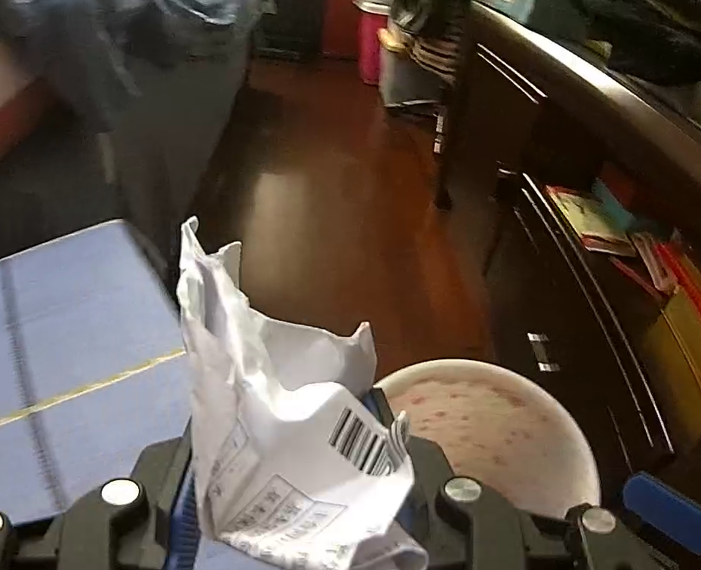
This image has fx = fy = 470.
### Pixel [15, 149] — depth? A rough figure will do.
The camera is 35 cm from pixel [15, 149].

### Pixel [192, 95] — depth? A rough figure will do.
The camera is 88 cm from pixel [192, 95].

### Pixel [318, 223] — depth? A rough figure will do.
The camera is 127 cm from pixel [318, 223].

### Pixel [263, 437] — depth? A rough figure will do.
The camera is 7 cm from pixel [263, 437].

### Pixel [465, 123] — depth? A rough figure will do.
The camera is 116 cm from pixel [465, 123].

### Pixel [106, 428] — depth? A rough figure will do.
The camera is 21 cm from pixel [106, 428].

